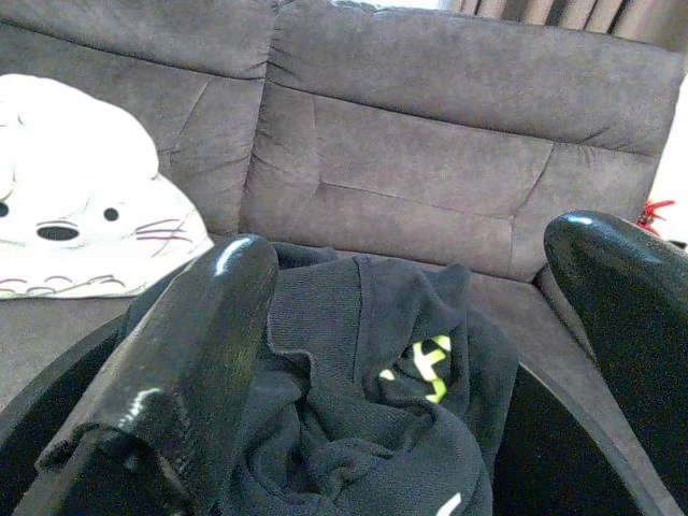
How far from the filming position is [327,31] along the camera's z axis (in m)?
0.87

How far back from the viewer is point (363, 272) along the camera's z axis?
0.924 ft

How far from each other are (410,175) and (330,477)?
0.76 m

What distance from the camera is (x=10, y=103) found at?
64.7 cm

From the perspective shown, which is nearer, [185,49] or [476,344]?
[476,344]

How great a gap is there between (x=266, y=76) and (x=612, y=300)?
926mm

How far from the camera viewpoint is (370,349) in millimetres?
255

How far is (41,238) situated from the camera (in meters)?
0.55

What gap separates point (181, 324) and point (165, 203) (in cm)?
62.9

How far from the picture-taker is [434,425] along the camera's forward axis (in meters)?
0.19

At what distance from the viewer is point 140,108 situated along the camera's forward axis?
84.0 cm

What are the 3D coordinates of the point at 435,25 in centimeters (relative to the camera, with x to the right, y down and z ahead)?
(18.8, -47.2, 88.9)

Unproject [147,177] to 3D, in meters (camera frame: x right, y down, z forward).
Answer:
(-0.281, -0.109, 0.618)

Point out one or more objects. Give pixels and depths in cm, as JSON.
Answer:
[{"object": "dark garment", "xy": [376, 419], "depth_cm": 20.6}]

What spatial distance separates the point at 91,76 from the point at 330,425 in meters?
0.89

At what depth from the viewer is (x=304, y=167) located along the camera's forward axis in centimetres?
89.1

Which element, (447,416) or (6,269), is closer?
(447,416)

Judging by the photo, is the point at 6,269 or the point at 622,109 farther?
the point at 622,109
